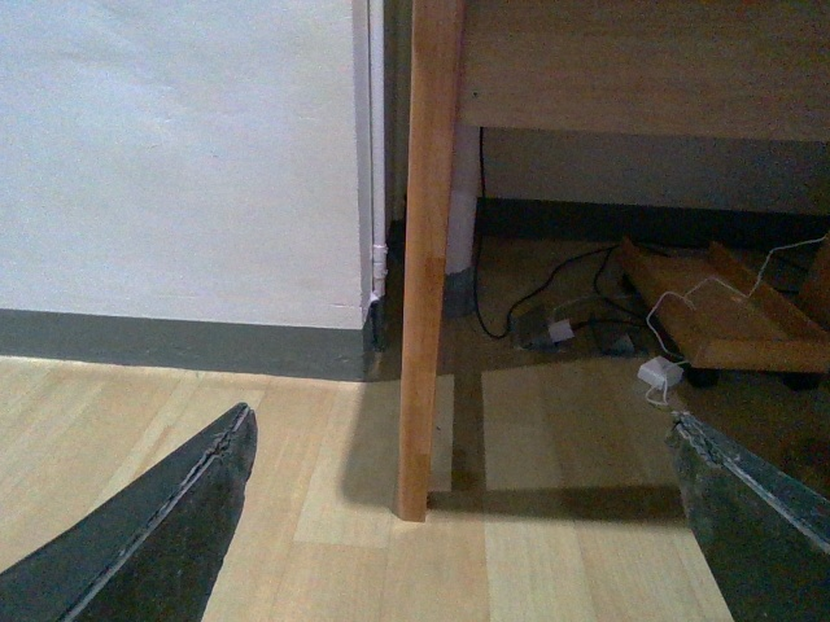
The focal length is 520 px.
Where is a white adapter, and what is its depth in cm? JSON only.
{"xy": [658, 369], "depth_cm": 95.3}
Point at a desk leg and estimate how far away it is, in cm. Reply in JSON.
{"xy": [431, 149], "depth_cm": 42.3}
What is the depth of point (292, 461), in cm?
77.0
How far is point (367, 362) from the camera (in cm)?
93.1
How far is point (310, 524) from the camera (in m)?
0.68
